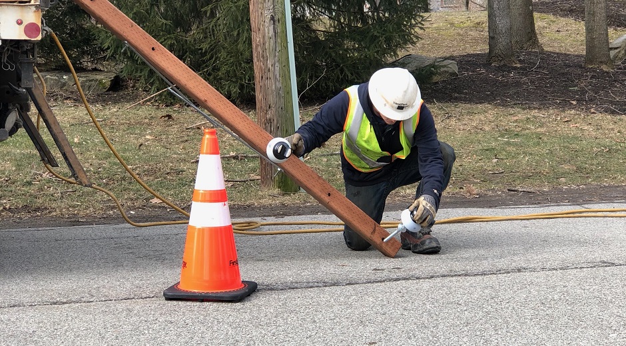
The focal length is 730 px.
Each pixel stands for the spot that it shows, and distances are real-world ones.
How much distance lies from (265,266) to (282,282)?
0.45 m

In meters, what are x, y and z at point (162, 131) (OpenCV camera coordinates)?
(-2.24, -0.62, 10.95)

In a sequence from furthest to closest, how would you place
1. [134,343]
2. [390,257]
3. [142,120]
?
[142,120] → [390,257] → [134,343]

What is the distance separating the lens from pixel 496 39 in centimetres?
1567

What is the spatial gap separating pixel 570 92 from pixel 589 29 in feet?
6.29

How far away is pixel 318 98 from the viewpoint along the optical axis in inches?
518

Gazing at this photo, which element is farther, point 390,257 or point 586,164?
point 586,164

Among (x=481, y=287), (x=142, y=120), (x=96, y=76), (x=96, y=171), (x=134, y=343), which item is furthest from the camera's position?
(x=96, y=76)

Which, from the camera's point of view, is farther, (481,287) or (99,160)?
(99,160)

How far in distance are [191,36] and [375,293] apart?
921cm

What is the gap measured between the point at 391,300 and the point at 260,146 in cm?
128

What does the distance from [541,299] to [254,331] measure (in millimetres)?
1566

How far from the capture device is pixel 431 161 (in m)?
4.84

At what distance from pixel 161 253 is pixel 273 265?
876mm

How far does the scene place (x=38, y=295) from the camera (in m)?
4.00

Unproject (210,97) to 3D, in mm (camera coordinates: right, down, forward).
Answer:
(-628, -465, 4504)

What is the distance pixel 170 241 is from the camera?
5484 millimetres

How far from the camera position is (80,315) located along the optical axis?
3.64m

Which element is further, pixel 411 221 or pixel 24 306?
pixel 411 221

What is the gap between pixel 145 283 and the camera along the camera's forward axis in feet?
13.9

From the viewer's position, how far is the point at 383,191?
5250 millimetres

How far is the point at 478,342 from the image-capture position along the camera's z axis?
329 centimetres

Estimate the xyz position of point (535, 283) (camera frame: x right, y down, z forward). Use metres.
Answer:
(1.28, 0.63, 4.21)
